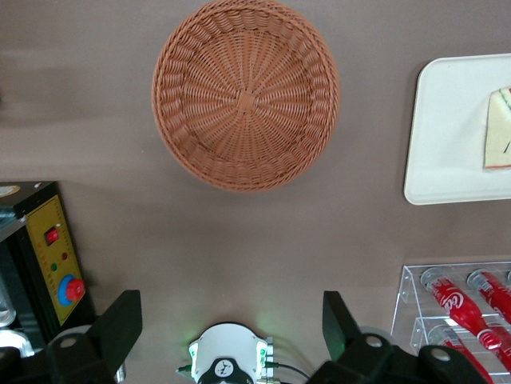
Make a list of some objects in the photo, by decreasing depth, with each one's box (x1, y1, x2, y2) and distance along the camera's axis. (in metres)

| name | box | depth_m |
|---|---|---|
| clear acrylic rack | [391, 262, 511, 384] | 0.725 |
| red bottle | [428, 325, 493, 384] | 0.642 |
| red bottle | [467, 270, 511, 323] | 0.613 |
| white rectangular tray | [404, 54, 511, 205] | 0.581 |
| red bottle | [420, 267, 501, 350] | 0.574 |
| black and yellow machine | [0, 182, 96, 351] | 0.536 |
| round wicker basket | [153, 0, 340, 191] | 0.517 |

